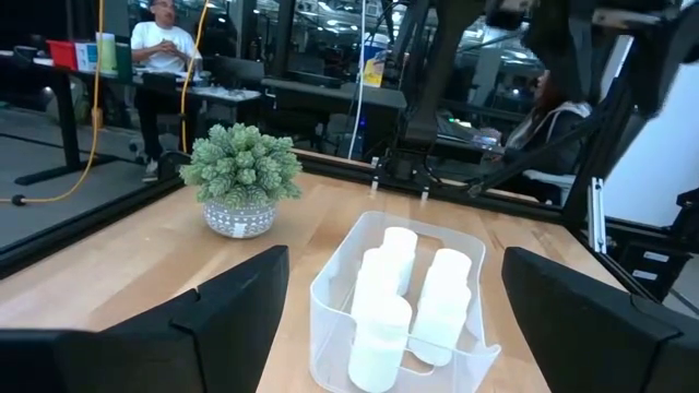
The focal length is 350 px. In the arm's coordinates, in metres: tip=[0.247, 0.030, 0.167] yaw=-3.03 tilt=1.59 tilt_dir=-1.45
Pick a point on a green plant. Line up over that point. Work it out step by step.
Green plant: pixel (244, 168)
Where the gripper would land: below the image
Gap right in the image ≈ -0.129 m
Gap up in the image ≈ 0.304 m
Image right, in the arm's axes = (cos(yaw), sin(yaw)) = (cos(-3.03), sin(-3.03)) = (-0.994, -0.111)
Image up, in the arm's axes = (-sin(yaw), cos(yaw)) = (0.111, -0.994)
Move = gap right × image right + gap up × image up = -0.129 × (-0.994, -0.111) + 0.304 × (0.111, -0.994) = (0.162, -0.288) m
New position = tip + move = (0.247, 0.030) + (0.162, -0.288) = (0.409, -0.258) m
Distance to move = √(0.162² + (-0.288)²) = 0.330 m
Lined up already (within 0.02 m)? 0.330 ≥ 0.02, so no
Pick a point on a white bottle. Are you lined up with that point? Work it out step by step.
White bottle: pixel (379, 343)
Where the gripper would land: below the image
Gap right in the image ≈ 0.032 m
Gap up in the image ≈ 0.105 m
Image right, in the arm's axes = (cos(yaw), sin(yaw)) = (cos(-3.03), sin(-3.03)) = (-0.994, -0.111)
Image up, in the arm's axes = (-sin(yaw), cos(yaw)) = (0.111, -0.994)
Move = gap right × image right + gap up × image up = 0.032 × (-0.994, -0.111) + 0.105 × (0.111, -0.994) = (-0.020, -0.108) m
New position = tip + move = (0.247, 0.030) + (-0.020, -0.108) = (0.227, -0.078) m
Distance to move = √((-0.020)² + (-0.108)²) = 0.110 m
Lined up (within 0.02 m)? 0.110 ≥ 0.02, so no
